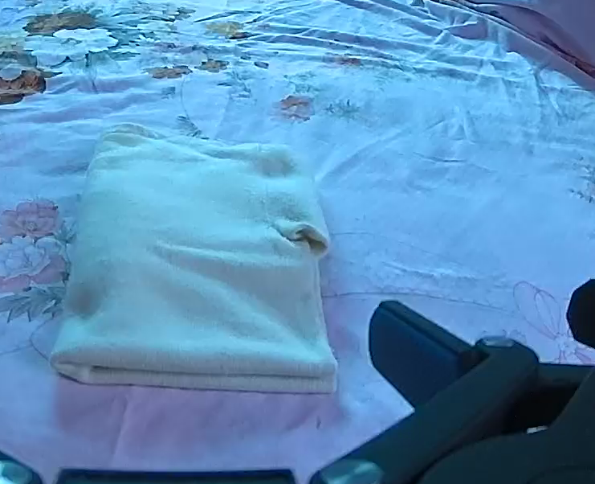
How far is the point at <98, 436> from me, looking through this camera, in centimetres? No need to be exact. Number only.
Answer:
33
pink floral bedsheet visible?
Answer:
Yes
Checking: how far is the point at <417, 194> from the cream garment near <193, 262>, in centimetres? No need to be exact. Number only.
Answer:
27
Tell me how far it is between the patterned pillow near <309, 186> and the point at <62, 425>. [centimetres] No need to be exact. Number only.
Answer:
Can't see any patterned pillow
